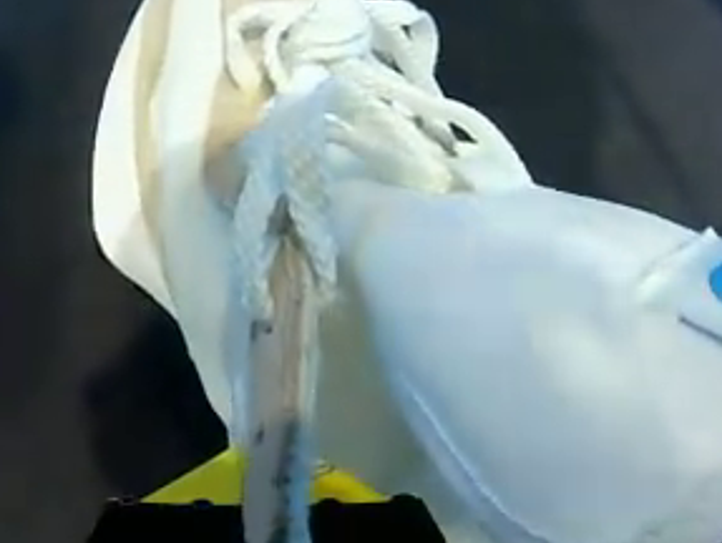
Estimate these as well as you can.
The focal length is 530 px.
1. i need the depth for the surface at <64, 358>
8.3 inches.
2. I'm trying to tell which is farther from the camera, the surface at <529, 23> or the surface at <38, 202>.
The surface at <529, 23>.
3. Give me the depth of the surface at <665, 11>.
10.3 inches.
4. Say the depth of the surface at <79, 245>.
8.4 inches.
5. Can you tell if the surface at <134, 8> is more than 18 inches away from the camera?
Nope.
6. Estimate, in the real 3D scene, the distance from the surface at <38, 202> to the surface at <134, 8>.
4.2 inches.
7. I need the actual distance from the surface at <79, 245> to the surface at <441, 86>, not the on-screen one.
7.2 inches.
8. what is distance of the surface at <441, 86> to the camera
9.3 inches.
